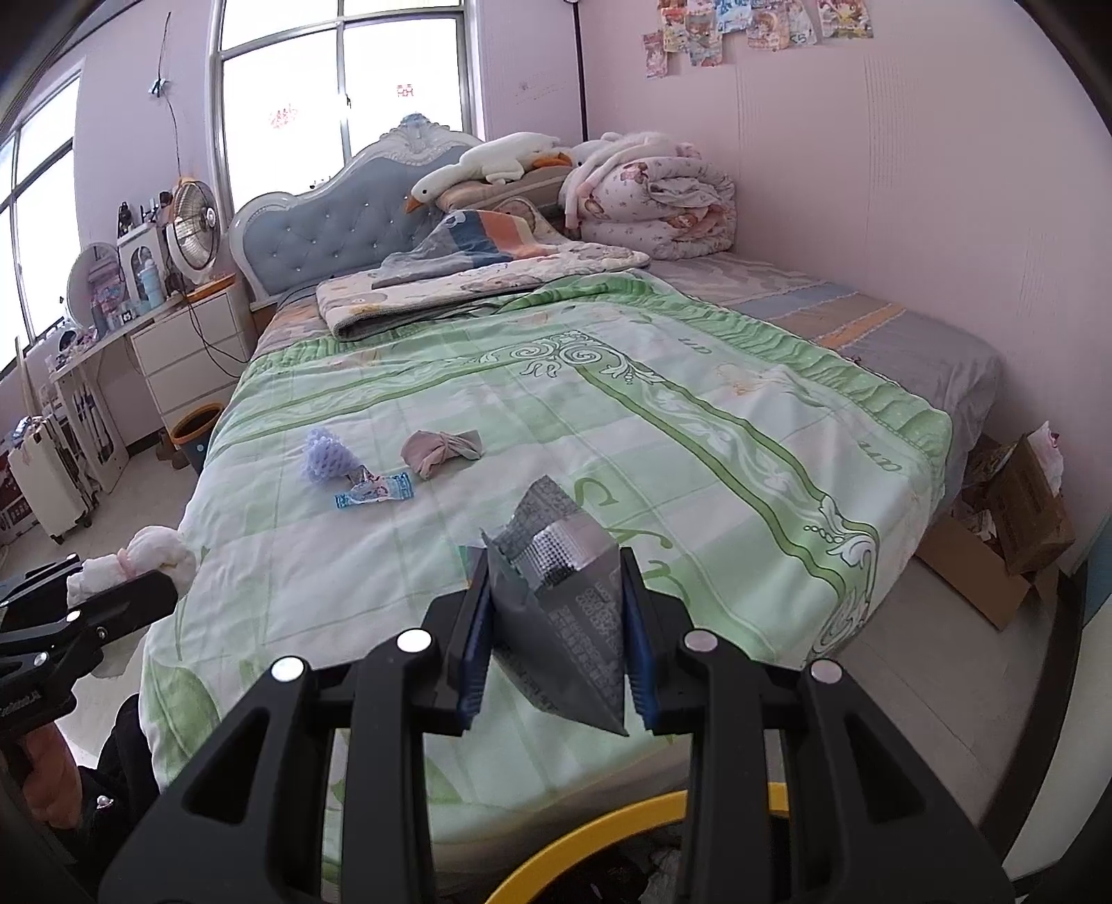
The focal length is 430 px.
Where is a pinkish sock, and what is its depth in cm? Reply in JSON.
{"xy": [438, 451], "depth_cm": 42.1}
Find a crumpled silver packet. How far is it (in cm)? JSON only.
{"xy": [563, 612], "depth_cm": 8.7}
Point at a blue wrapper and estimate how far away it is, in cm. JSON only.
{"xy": [374, 493], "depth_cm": 39.8}
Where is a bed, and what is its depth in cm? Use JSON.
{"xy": [626, 432], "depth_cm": 47.0}
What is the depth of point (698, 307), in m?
0.863
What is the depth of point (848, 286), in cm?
118.1
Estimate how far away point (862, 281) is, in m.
1.124
